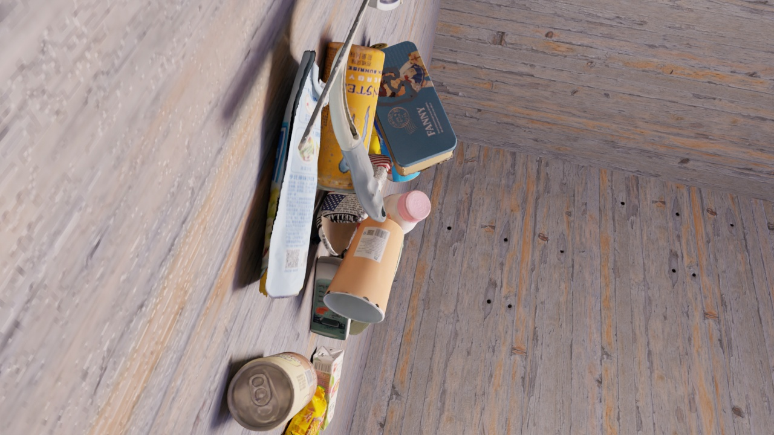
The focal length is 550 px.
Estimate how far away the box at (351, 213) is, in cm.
70.7
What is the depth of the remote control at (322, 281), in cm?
77.5
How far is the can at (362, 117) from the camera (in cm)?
56.8
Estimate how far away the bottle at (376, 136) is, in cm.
86.3
